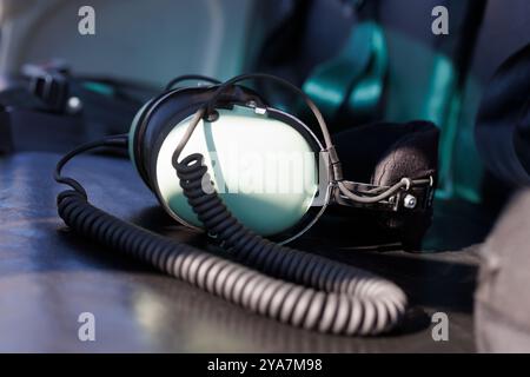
The black coiled cord appears at a camera distance of 662 mm.
